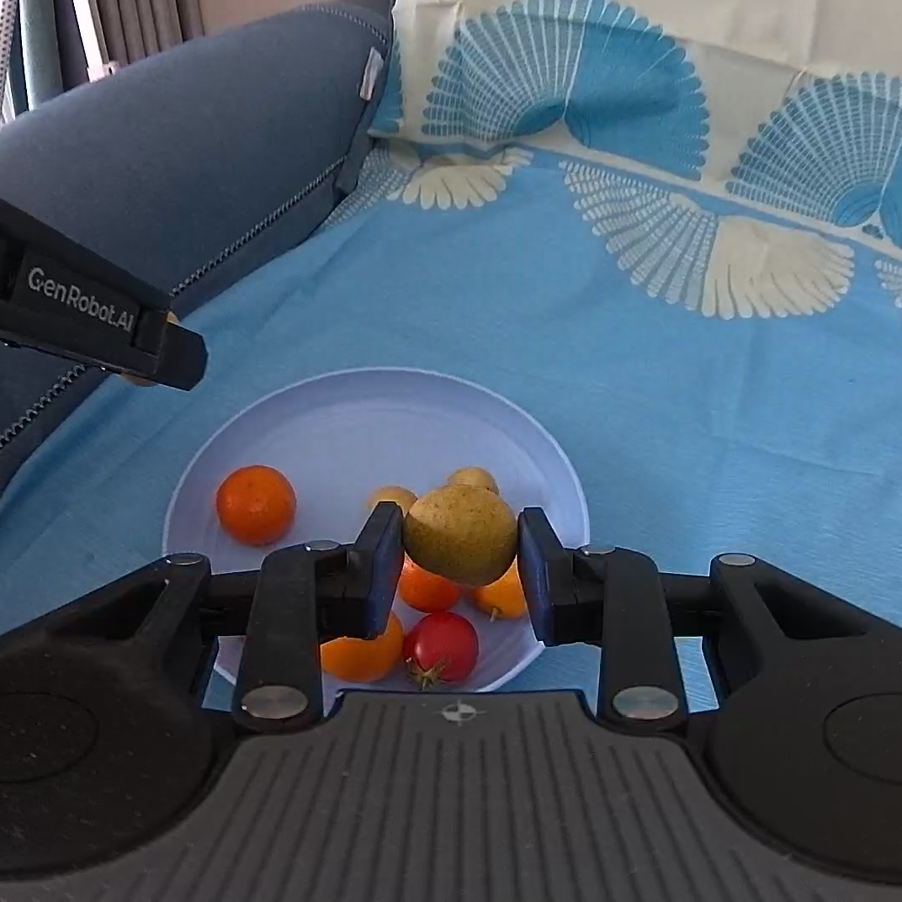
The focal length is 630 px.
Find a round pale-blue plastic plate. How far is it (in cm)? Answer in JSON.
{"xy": [349, 432], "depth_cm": 32.8}
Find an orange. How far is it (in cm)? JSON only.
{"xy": [256, 501], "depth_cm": 27.0}
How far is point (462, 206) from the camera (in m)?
0.495
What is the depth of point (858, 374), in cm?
36.2
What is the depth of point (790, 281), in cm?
43.6
